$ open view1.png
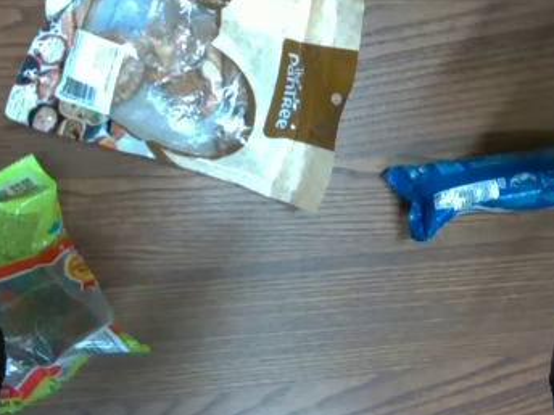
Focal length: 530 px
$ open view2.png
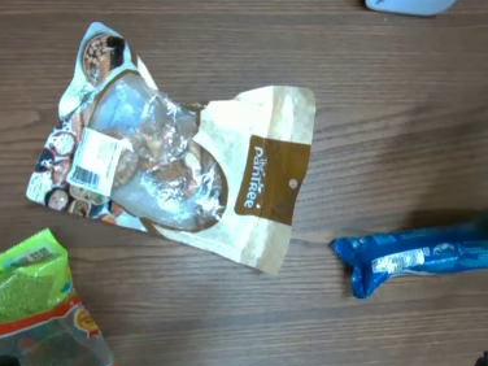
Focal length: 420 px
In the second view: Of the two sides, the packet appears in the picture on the right.
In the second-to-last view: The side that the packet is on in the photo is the right.
